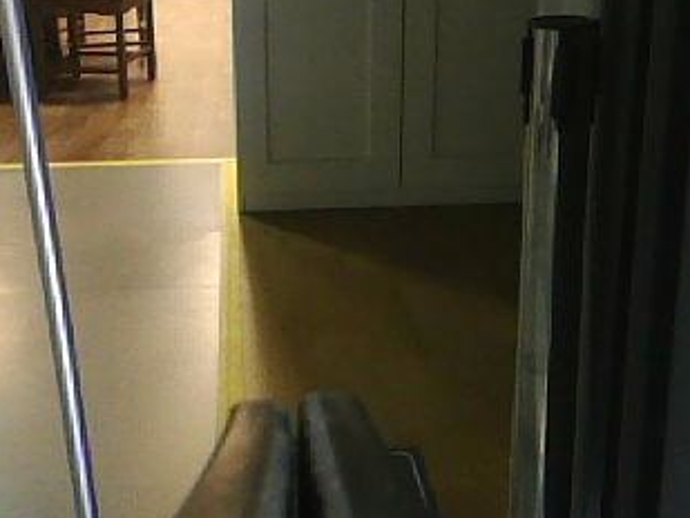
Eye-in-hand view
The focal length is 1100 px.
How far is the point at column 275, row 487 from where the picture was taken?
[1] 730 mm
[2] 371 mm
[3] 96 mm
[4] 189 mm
3
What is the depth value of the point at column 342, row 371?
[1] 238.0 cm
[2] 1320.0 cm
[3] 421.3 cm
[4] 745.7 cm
1
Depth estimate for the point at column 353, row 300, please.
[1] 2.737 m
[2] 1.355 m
1
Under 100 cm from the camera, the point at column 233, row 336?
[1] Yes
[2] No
2
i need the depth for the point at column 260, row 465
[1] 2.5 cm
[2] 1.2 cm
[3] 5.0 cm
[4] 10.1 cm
4
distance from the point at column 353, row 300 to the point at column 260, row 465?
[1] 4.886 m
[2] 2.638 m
2
